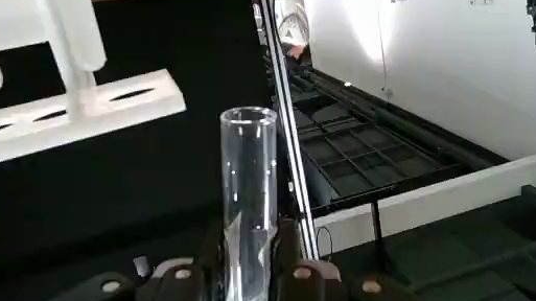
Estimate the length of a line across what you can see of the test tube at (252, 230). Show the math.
Real span ≈ 1.7 cm
Opposite edges: (225, 230), (275, 230)
Apparent span = 275 - 225 = 50 px
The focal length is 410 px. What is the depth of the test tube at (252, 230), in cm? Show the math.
Depth = focal length · real span / apparent span = 410 · 1.7 / 50 = 13.9 cm
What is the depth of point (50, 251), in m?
1.320
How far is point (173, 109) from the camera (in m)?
0.142
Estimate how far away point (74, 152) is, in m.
1.267
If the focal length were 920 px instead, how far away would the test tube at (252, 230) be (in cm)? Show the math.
Depth = focal length · real span / apparent span = 920 · 1.7 / 50 = 31.3 cm
